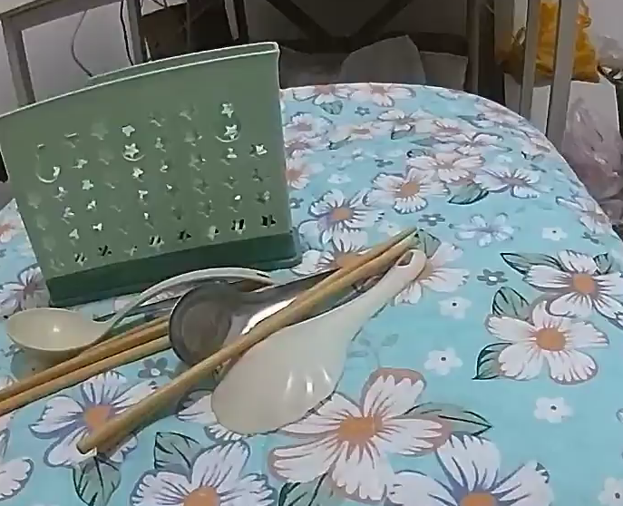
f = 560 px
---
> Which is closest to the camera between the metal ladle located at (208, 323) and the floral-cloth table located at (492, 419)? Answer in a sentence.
From the camera's viewpoint, the closer of the metal ladle located at (208, 323) and the floral-cloth table located at (492, 419) is the floral-cloth table.
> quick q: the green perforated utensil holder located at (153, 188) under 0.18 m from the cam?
no
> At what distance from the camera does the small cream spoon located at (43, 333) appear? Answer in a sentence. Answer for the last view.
In camera coordinates, the small cream spoon located at (43, 333) has a depth of 0.312 m.
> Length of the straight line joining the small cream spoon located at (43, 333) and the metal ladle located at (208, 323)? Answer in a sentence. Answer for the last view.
The small cream spoon located at (43, 333) and the metal ladle located at (208, 323) are 0.111 m apart.
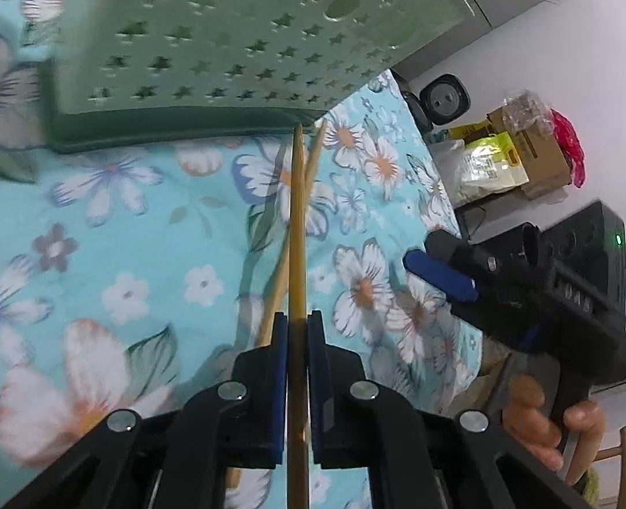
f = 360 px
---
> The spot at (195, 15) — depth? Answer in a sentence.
Measured from the camera, the spot at (195, 15) is 0.090 m away.
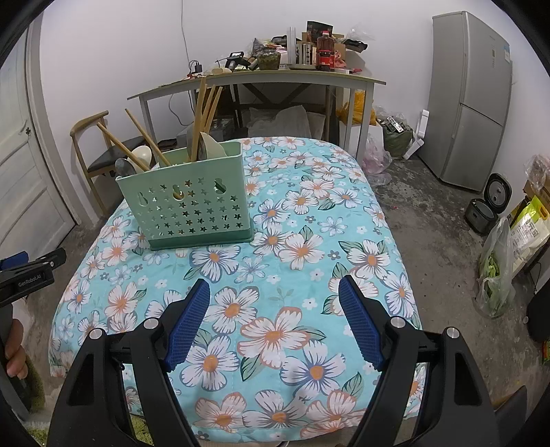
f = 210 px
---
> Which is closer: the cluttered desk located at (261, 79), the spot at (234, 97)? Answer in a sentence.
Looking at the cluttered desk located at (261, 79) and the spot at (234, 97), the camera sits closer to the cluttered desk located at (261, 79).
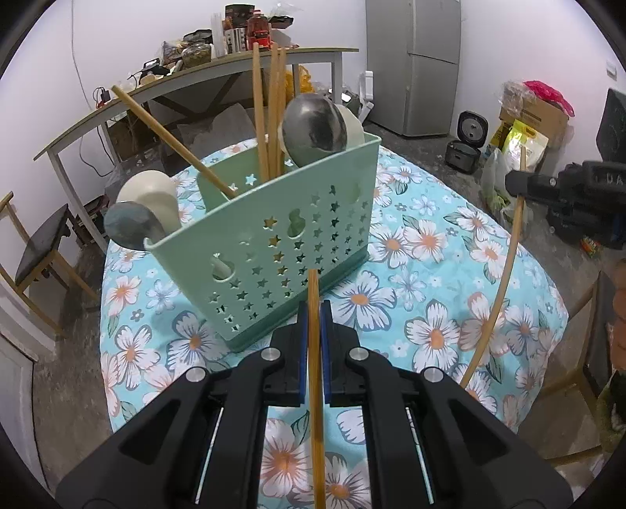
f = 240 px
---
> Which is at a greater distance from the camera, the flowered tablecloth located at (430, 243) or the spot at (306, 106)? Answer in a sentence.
In terms of distance to the camera, between the flowered tablecloth located at (430, 243) and the spot at (306, 106) the larger belongs to the flowered tablecloth located at (430, 243).
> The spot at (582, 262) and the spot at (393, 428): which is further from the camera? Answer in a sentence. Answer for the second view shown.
Comparing the spot at (582, 262) with the spot at (393, 428), the object at greater depth is the spot at (582, 262).
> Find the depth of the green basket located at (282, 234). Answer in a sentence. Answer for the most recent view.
The green basket located at (282, 234) lies at roughly 0.163 m from the camera.
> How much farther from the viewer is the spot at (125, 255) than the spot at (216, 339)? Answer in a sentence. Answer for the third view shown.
The spot at (125, 255) is farther from the camera than the spot at (216, 339) by 0.094 m.
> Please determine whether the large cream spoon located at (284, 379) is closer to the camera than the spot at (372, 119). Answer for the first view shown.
yes
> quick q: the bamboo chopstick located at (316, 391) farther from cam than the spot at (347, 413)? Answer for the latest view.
no
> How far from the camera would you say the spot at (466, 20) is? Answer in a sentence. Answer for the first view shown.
The estimated depth of the spot at (466, 20) from the camera is 1.725 m.
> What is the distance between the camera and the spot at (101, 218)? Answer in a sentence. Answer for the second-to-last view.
The camera's distance to the spot at (101, 218) comes out to 1.169 m.
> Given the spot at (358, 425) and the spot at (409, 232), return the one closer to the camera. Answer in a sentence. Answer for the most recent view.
When the spot at (358, 425) and the spot at (409, 232) are compared by distance to the camera, the closer is the spot at (358, 425).
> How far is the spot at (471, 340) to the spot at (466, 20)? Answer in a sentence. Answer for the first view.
The straight-line distance between the spot at (471, 340) and the spot at (466, 20) is 1.724 m.
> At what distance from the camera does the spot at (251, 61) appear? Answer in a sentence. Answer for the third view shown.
The range from the camera to the spot at (251, 61) is 1.053 m.
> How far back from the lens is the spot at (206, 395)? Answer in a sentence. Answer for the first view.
The camera sees the spot at (206, 395) at a depth of 0.270 m.
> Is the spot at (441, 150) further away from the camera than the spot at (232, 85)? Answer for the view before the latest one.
no
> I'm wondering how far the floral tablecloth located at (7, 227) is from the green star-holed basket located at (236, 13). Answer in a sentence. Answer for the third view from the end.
The estimated distance from the floral tablecloth located at (7, 227) to the green star-holed basket located at (236, 13) is 0.109 m.
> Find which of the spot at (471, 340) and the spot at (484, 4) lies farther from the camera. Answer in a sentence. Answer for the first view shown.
Seen from the camera, of the spot at (471, 340) and the spot at (484, 4) the further one is the spot at (484, 4).
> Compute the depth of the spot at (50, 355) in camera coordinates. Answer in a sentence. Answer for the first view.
The spot at (50, 355) is at a depth of 0.302 m.
